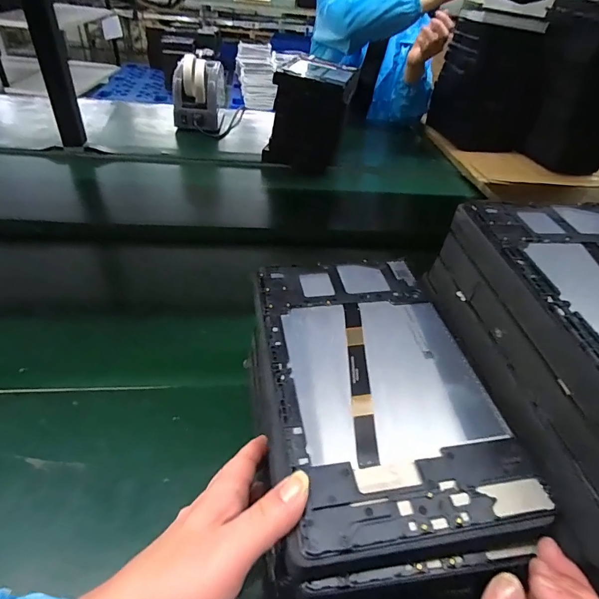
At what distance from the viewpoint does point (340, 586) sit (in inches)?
8.51

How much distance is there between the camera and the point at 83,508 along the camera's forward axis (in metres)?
0.36

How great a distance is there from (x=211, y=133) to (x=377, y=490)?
1004 mm

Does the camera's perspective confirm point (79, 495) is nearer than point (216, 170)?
Yes

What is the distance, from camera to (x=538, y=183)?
97.8 centimetres

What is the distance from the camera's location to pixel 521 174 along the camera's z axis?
0.98 metres

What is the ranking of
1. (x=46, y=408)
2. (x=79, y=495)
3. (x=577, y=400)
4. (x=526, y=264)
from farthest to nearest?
(x=46, y=408), (x=79, y=495), (x=526, y=264), (x=577, y=400)

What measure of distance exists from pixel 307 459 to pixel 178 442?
0.701 feet

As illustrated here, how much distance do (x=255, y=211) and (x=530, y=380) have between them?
45.98 inches

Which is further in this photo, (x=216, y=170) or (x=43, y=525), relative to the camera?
(x=216, y=170)

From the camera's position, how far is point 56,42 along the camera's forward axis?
75.7cm

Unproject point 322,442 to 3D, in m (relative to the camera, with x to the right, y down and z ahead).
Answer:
(0.014, 0.088, 0.247)

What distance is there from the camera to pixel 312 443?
0.24m

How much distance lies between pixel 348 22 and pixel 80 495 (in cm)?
112.3

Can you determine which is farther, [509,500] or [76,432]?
[76,432]

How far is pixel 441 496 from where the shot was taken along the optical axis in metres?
0.23

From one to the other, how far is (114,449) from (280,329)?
22.4 centimetres

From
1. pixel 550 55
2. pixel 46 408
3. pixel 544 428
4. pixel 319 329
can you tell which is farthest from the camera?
pixel 550 55

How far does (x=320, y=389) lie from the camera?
27.8 cm

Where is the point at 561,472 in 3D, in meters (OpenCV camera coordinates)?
(0.151, 0.099, 0.230)

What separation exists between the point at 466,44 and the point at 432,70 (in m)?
0.27

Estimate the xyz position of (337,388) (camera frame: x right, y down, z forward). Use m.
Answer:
(0.026, 0.062, 0.280)

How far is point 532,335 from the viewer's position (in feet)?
0.83
